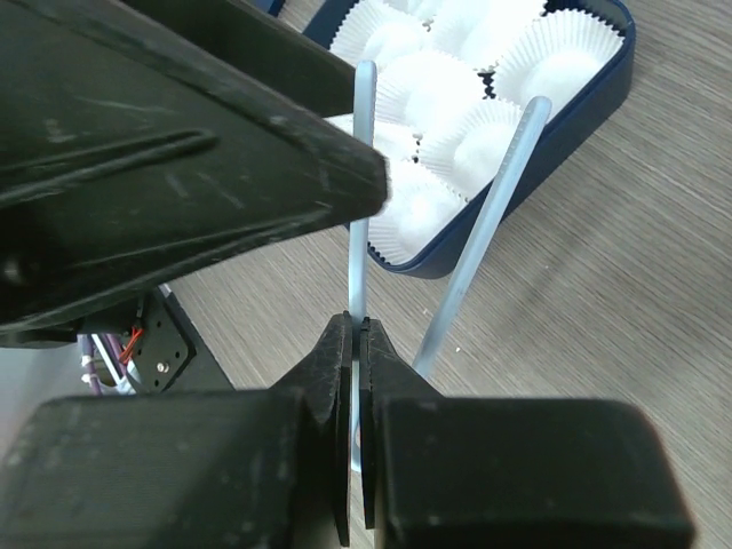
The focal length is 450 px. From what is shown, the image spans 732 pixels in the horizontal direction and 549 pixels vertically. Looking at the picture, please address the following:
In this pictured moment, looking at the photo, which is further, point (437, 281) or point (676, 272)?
point (437, 281)

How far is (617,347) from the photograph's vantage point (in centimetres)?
25.4

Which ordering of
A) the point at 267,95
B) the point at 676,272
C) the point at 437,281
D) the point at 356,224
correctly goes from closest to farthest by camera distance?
the point at 267,95
the point at 356,224
the point at 676,272
the point at 437,281

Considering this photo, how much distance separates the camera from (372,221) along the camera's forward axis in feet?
0.964

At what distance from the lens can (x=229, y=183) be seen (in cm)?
8.5

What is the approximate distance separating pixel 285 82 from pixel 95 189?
9.1 centimetres

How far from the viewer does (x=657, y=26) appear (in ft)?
0.842

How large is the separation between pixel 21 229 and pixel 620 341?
273mm

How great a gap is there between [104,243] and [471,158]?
9.06 inches

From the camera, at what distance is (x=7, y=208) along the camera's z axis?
81 millimetres

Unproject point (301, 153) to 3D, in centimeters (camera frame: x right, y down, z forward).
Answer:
(-1.2, -2.3, 8.4)

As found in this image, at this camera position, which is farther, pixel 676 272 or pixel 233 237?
pixel 676 272

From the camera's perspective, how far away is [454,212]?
0.273m

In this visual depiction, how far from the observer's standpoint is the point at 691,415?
0.235 m

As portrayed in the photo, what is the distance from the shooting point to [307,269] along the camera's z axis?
1.191ft

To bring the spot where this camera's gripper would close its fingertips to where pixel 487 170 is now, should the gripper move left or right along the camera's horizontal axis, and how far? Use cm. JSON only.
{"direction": "right", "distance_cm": 7.5}

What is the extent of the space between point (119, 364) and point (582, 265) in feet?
1.459

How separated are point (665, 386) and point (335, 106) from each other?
0.743 feet

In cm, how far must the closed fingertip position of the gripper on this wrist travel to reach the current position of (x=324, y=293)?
20.6

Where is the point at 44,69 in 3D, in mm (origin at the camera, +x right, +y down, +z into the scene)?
(-52, -33, 71)

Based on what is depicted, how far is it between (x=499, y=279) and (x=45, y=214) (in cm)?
25.2

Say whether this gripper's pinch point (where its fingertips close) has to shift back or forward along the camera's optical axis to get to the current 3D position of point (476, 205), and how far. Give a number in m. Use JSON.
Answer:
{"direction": "forward", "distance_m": 0.097}

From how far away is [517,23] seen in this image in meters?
0.268

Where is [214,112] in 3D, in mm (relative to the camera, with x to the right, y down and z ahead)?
(-27, -28, 78)

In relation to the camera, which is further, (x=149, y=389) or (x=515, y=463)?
(x=149, y=389)

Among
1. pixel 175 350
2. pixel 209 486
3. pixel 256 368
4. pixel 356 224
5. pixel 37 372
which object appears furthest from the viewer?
pixel 37 372

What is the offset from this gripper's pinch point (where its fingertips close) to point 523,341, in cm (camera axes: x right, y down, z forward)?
(10.0, 2.4, 12.9)
